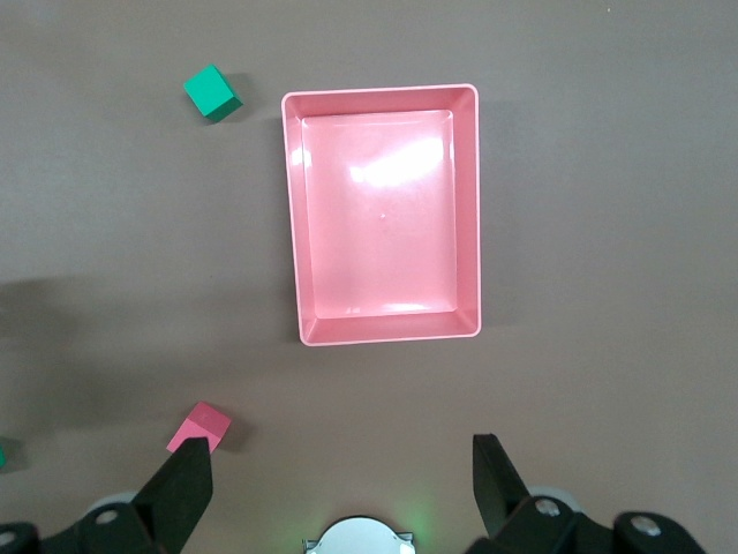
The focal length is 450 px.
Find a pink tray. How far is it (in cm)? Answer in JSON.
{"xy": [383, 161], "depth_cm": 65.1}
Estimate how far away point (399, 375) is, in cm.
70.8
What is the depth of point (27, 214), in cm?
65.2
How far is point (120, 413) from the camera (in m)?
0.711
